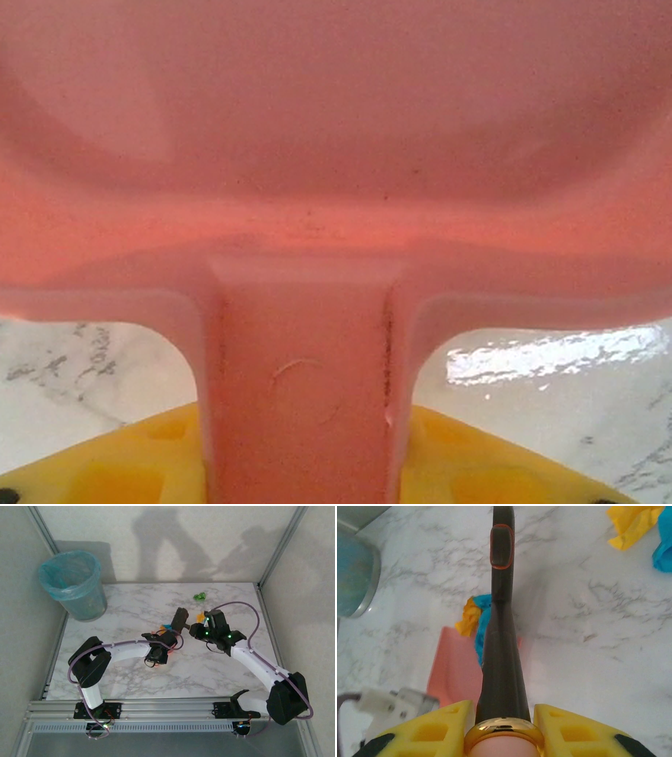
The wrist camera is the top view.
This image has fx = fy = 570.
Q: Looking at this photo, what's the depth of the spot at pixel 487,3, in millimetres?
A: 88
Q: I'd like the distance from the camera to the dustpan at 301,101. [millimetres]
A: 91
Q: camera to the spot at pixel 473,21 distance pls
[millimetres]
A: 89
Q: How far apart are the dustpan at 301,101 and the spot at pixel 483,327 in real space, point to point, in millimetres?
A: 47
